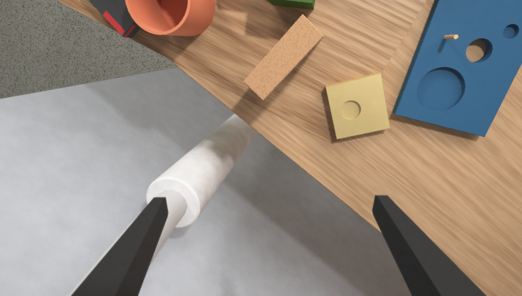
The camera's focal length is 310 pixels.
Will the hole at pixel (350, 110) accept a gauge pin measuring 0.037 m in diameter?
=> no
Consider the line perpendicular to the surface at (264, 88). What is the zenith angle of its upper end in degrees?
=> 0
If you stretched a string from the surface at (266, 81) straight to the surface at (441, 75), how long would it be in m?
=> 0.221
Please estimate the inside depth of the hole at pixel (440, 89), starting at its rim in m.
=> 0.007
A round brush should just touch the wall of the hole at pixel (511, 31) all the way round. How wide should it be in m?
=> 0.015
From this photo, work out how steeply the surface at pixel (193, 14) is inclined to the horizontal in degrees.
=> 90
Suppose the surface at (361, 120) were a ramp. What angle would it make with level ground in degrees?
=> 0
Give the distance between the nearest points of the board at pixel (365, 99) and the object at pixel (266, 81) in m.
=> 0.045
